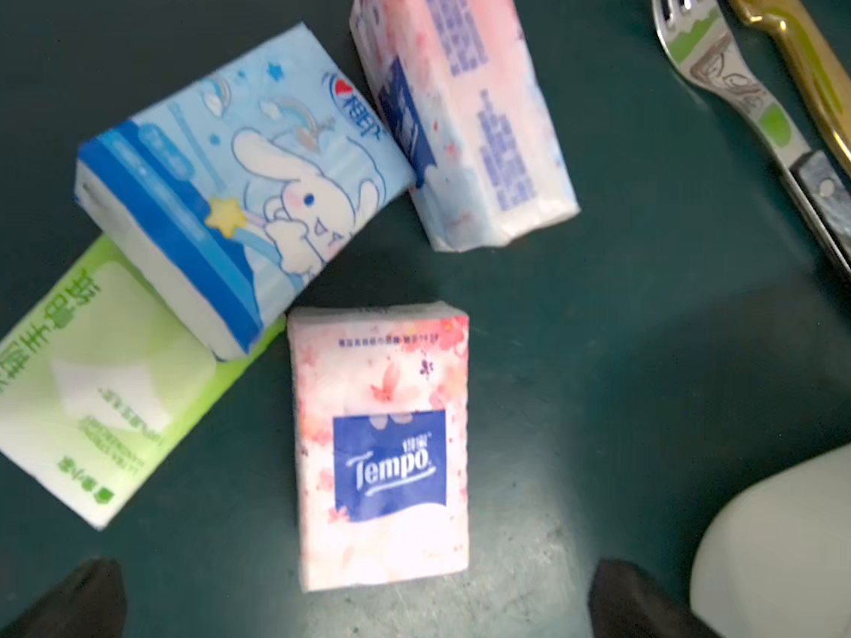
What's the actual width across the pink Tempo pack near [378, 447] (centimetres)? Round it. 4 cm
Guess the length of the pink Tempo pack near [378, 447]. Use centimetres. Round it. 7 cm
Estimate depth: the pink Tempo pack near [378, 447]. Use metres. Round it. 0.13 m
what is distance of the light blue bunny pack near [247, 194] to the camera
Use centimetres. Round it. 12 cm
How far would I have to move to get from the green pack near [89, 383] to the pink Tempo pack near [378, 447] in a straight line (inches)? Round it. 3 in
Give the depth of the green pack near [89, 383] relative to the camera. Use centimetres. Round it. 13 cm
